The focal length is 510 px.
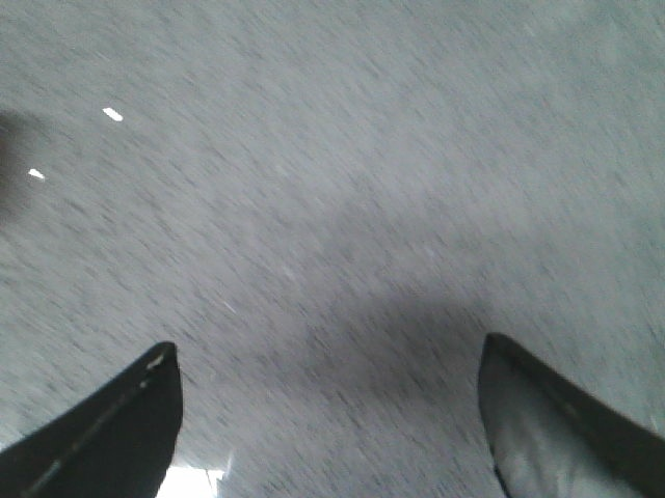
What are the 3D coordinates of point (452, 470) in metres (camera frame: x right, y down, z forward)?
(0.067, 0.128, 0.282)

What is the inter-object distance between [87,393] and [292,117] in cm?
19.5

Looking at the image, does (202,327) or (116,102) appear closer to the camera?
(202,327)

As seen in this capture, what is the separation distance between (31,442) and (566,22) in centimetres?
41.3

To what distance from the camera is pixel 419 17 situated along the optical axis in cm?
35.7

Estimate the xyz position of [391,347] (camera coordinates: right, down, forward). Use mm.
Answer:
(36, 63, 295)

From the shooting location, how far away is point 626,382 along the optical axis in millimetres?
309

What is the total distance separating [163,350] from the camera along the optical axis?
0.106m

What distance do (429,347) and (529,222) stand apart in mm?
105

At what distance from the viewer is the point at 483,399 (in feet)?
0.366

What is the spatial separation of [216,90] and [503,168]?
190mm

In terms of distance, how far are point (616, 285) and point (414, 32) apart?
0.213 metres

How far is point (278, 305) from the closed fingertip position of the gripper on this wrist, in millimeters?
178

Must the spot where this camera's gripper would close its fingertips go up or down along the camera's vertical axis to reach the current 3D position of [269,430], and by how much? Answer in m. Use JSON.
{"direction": "down", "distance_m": 0.071}

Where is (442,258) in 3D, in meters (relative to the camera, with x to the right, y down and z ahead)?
(0.069, 0.013, 0.313)

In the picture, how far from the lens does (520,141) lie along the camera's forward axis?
342 mm

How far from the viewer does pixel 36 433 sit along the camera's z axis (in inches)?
3.06

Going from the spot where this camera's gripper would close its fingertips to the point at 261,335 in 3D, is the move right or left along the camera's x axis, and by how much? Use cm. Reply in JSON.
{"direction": "left", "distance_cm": 4.1}

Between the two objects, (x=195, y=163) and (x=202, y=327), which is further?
(x=195, y=163)

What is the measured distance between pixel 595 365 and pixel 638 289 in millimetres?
59

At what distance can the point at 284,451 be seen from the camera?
0.894 feet

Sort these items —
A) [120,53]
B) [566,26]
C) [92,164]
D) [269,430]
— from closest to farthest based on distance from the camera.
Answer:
[269,430]
[92,164]
[120,53]
[566,26]

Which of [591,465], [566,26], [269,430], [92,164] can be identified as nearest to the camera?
[591,465]

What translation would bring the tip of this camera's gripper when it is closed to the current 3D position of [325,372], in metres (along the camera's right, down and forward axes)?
(-0.005, 0.044, 0.170)

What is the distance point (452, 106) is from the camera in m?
0.342

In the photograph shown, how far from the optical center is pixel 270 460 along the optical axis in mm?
271

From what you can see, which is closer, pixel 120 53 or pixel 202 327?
pixel 202 327
